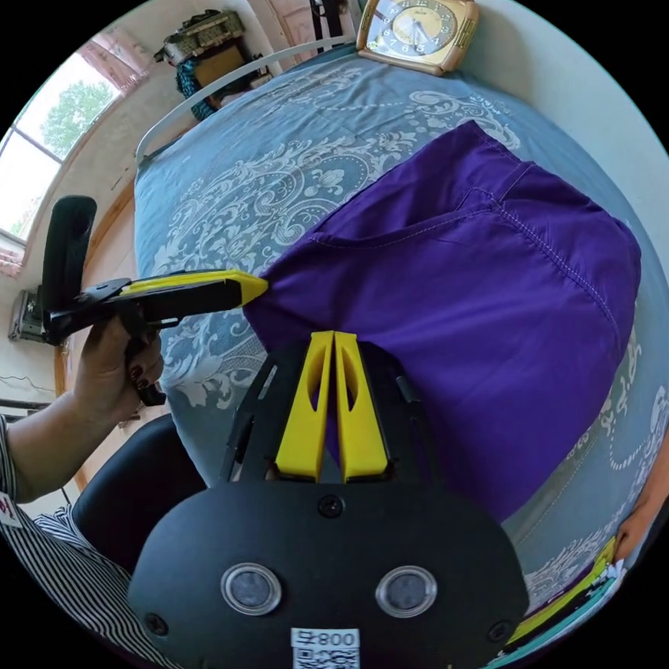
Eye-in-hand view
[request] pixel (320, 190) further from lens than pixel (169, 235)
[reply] no
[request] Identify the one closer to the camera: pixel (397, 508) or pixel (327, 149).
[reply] pixel (397, 508)
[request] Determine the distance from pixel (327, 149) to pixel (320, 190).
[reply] 12.7 centimeters
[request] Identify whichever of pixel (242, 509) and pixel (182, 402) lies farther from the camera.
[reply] pixel (182, 402)
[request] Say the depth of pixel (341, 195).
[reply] 33.0 centimeters
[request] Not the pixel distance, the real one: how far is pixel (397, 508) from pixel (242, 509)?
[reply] 4.0 centimeters
